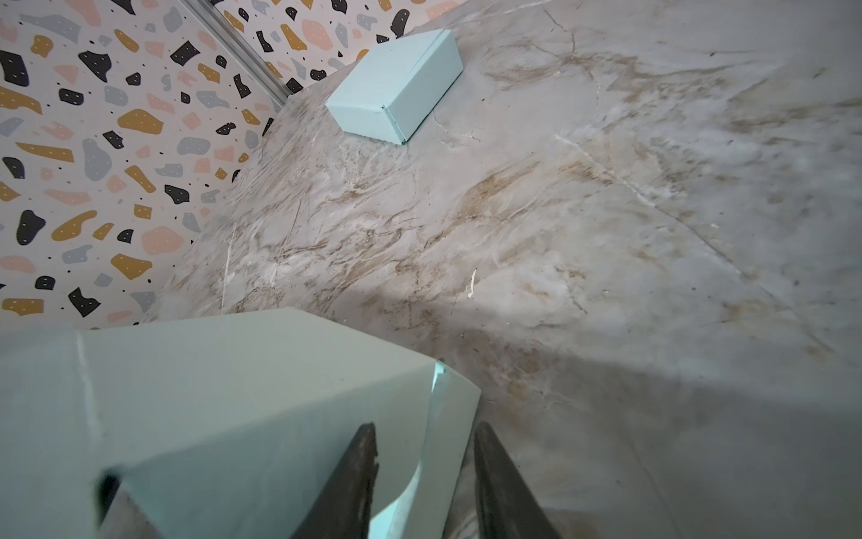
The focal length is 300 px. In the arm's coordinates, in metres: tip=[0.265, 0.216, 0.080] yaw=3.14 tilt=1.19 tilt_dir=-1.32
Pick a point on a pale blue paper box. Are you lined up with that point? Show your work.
Pale blue paper box: at (402, 77)
Where the gripper would land if lowered vertically: (497, 462)
Offset right in the image ≈ -0.029 m
Offset up in the image ≈ 0.303 m
Image right, in the arm's axes = (cos(yaw), sin(yaw)) = (cos(3.14), sin(3.14)) = (-1.000, 0.002)
Image up, in the arm's axes = (-sin(yaw), cos(yaw)) = (-0.002, -1.000)
Move = offset right × image right + offset up × image up = -0.029 × (-1.000, 0.002) + 0.303 × (-0.002, -1.000) = (0.028, -0.303) m
New position = tip + move = (0.265, 0.216) + (0.028, -0.303) = (0.293, -0.087) m
Length of the move = √(0.028² + (-0.303)²) = 0.304 m
Lined up (within 0.02 m)? 0.304 ≥ 0.02, so no
